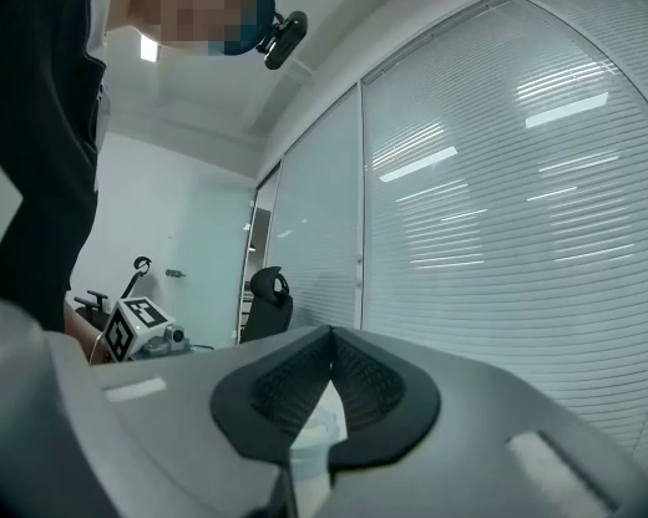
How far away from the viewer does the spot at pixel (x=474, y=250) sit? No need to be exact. Around 0.4 m.
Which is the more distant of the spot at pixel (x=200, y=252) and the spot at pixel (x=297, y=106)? Farther: the spot at pixel (x=200, y=252)
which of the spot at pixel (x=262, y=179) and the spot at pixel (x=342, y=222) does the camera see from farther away The spot at pixel (x=262, y=179) is the farther one.
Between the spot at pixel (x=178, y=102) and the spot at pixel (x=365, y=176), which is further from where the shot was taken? That would be the spot at pixel (x=178, y=102).
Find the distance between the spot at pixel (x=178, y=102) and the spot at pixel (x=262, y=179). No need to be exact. About 1.9 m.
